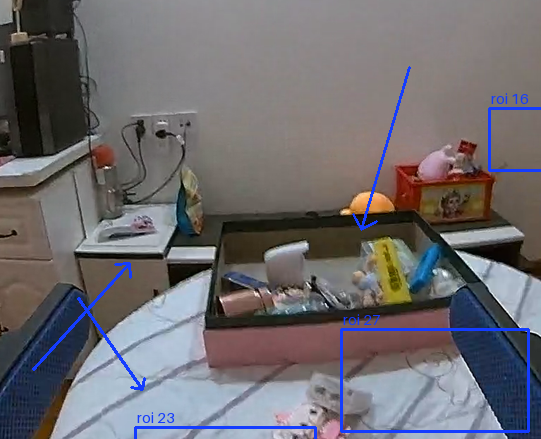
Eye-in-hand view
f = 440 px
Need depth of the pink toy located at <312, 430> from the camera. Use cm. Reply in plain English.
It's 29.9 cm away.
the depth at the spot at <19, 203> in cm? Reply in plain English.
106.1 cm from the camera.
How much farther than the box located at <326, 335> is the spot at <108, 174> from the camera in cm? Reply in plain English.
That's about 106.9 cm.
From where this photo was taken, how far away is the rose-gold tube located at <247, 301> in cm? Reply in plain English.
Close to 43.4 cm.
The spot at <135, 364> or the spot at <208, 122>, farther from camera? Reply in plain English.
The spot at <208, 122> is farther.
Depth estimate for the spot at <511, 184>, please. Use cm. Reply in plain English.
It's about 163.6 cm away.
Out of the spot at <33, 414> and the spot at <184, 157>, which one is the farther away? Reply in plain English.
The farther one is the spot at <184, 157>.
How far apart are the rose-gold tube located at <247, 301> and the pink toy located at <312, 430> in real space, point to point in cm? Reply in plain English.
Just about 16.4 cm.
